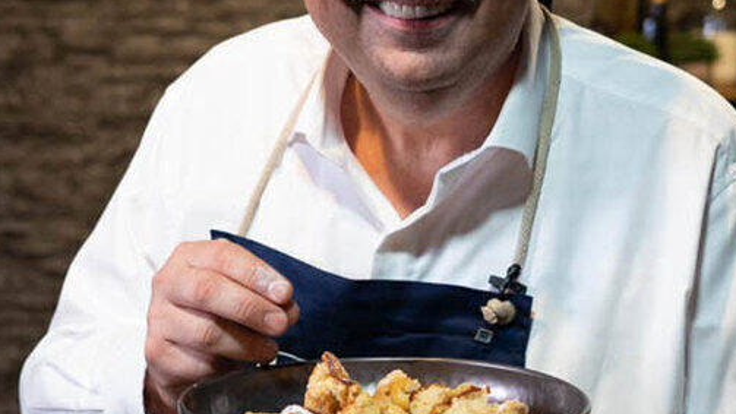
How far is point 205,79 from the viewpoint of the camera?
5.02 ft

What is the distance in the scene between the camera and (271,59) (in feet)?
4.95

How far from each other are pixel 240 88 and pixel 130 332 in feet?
0.95

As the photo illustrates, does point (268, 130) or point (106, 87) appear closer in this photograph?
point (268, 130)

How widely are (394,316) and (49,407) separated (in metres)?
0.36

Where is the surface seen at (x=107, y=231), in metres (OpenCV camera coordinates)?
(-0.28, 0.03, 1.50)

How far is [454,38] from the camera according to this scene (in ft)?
3.99

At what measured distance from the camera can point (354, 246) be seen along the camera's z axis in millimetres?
1397

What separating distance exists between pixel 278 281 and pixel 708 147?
17.8 inches

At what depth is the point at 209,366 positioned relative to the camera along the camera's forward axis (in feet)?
3.78

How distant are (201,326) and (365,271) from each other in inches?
12.0

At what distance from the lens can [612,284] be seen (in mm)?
1310

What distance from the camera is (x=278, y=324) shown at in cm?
108

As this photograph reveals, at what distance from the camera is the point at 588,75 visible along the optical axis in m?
1.39

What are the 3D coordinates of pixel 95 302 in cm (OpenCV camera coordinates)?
(-28, 10, 148)

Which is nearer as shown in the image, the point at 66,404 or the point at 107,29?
the point at 66,404

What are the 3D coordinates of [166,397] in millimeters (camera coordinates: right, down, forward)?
(-172, 163, 1217)

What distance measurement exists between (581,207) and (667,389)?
0.59 ft

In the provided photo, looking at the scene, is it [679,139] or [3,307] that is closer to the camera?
[679,139]

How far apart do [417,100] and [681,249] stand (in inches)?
10.4

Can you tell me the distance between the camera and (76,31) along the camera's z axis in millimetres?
4063
